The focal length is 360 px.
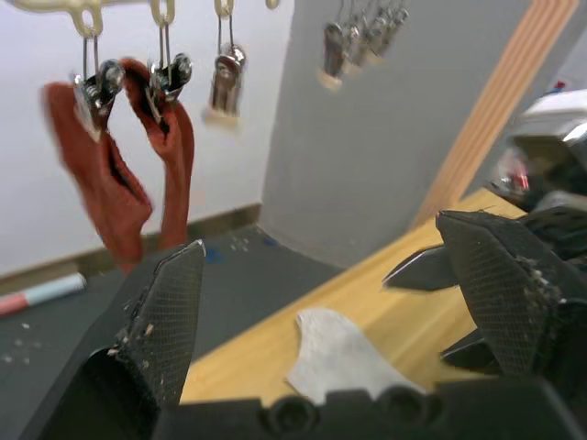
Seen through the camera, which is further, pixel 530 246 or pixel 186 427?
pixel 530 246

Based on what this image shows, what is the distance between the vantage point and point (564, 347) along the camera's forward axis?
62mm

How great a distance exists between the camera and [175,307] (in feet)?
0.26

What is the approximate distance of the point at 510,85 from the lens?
449 mm

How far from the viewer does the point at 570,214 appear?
0.16 metres

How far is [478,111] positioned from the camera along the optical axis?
1.583 ft

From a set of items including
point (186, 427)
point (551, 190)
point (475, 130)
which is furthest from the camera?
point (475, 130)

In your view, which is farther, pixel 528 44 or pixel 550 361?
pixel 528 44

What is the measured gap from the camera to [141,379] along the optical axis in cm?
6.3

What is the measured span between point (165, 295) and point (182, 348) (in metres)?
0.01

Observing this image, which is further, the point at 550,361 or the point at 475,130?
the point at 475,130

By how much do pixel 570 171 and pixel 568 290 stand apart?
11.1cm

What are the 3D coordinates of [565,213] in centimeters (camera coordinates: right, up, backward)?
(12.0, 0.3, -16.4)

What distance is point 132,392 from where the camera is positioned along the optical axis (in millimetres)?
64

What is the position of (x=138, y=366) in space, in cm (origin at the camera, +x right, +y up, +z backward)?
(-2.7, -2.5, -6.2)

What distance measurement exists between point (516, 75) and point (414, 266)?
0.40 m

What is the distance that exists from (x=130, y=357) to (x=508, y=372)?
7.4 cm

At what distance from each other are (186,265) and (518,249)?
0.07 metres

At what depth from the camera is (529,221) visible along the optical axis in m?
0.17

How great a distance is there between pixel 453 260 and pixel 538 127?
0.09 m

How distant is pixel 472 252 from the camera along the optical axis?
89mm

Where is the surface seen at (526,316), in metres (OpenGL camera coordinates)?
(0.043, -0.018, -0.068)

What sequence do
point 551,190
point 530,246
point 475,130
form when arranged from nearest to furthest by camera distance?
point 530,246, point 551,190, point 475,130
